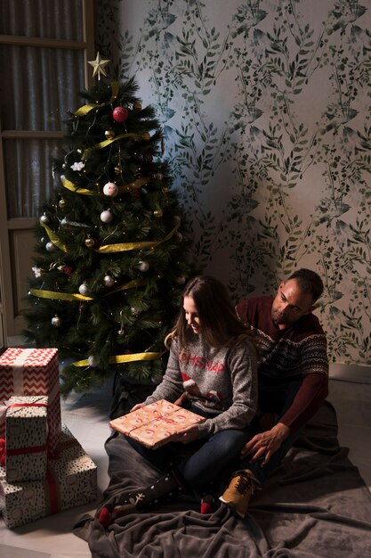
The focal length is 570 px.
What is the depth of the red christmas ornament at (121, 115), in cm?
252.0
